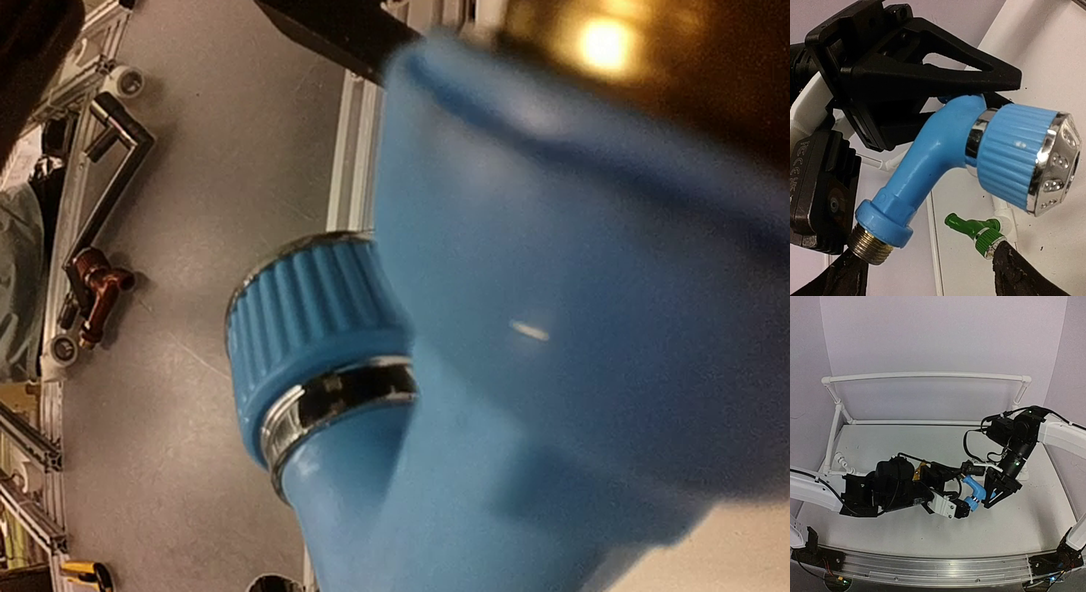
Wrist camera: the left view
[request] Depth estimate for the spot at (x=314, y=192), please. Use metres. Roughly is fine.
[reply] 0.36 metres or so.
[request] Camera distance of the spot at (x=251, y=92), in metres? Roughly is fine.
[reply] The spot at (x=251, y=92) sits about 0.42 metres away.
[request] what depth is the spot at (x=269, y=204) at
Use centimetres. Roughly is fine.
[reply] I'd say 39 centimetres.
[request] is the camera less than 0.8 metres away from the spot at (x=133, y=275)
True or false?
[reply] True.
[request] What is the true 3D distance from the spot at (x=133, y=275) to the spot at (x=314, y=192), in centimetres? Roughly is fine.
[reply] Close to 24 centimetres.
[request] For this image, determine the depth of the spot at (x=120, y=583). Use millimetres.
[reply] Depth: 455 millimetres.
